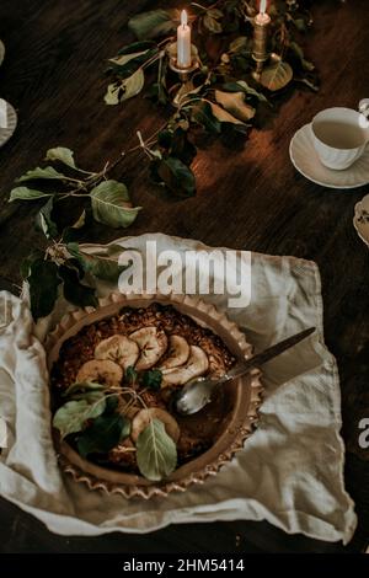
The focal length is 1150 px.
<question>Judging true size rather than image size, which is larger, the metal spoon near <208, 385> or the green leaf garnish near <155, 451>?</question>
<answer>the metal spoon</answer>
<question>Is the green leaf garnish near <155, 451> or is the white candle near <183, 42> the farther one from the camera?</question>
<answer>the white candle</answer>
<question>Does the green leaf garnish near <155, 451> measure wider than 0.03 m across?</question>
<answer>yes</answer>
